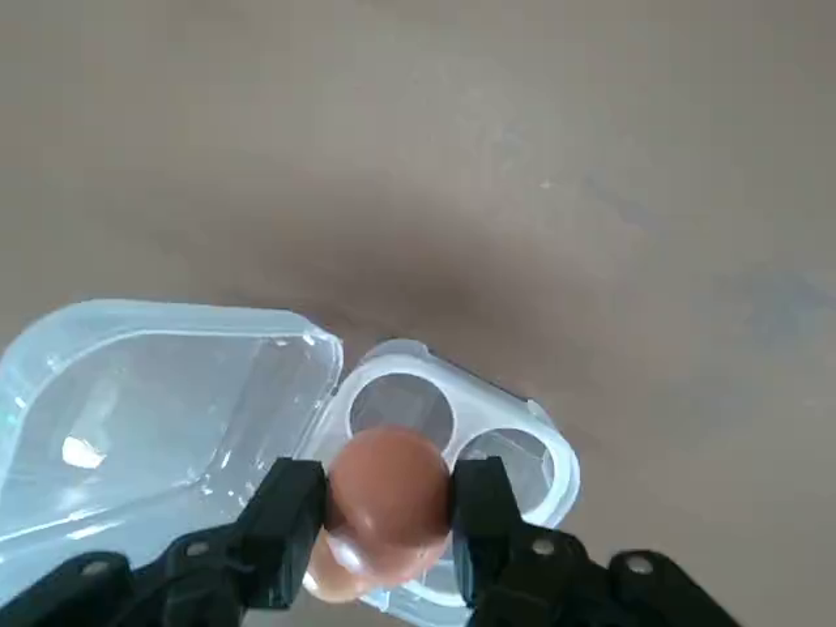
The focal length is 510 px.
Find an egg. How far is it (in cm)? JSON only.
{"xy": [387, 516], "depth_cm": 12.4}
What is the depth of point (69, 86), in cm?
19.9
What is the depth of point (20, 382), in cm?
10.6
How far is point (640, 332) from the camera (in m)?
0.219
